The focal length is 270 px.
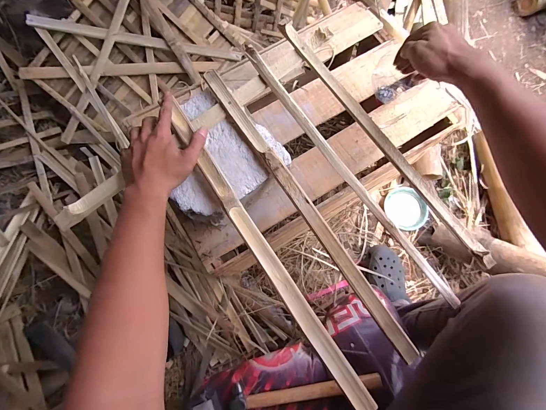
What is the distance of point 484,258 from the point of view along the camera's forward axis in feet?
1.376

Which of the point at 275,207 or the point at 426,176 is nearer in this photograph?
the point at 275,207

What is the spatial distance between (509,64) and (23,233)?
1.708 meters

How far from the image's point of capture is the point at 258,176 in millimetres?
430

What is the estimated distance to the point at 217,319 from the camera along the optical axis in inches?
28.55

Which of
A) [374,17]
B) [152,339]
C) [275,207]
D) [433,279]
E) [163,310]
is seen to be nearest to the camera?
[152,339]

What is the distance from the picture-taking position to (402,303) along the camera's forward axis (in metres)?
0.687

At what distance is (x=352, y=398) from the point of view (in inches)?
12.59

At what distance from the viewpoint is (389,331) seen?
372mm

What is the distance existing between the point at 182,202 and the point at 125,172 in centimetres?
8.9

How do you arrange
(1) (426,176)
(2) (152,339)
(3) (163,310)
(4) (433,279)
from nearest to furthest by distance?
(2) (152,339) < (3) (163,310) < (4) (433,279) < (1) (426,176)

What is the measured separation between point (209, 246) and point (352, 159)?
317mm

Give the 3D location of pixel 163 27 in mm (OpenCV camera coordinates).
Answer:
(-315, -512, 787)

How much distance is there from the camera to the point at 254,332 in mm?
725

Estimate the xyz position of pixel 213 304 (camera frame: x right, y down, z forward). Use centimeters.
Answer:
(-16.1, 26.9, 74.2)

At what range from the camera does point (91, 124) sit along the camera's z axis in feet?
2.749

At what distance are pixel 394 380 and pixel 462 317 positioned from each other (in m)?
0.211

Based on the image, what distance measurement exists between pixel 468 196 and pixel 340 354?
0.773 m

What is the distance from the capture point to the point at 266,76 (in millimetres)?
444

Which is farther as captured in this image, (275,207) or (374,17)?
(374,17)

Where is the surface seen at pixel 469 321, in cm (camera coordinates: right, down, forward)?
(27.7, 16.5, 38.0)

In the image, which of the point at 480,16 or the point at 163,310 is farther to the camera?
the point at 480,16

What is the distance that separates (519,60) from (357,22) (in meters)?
0.816
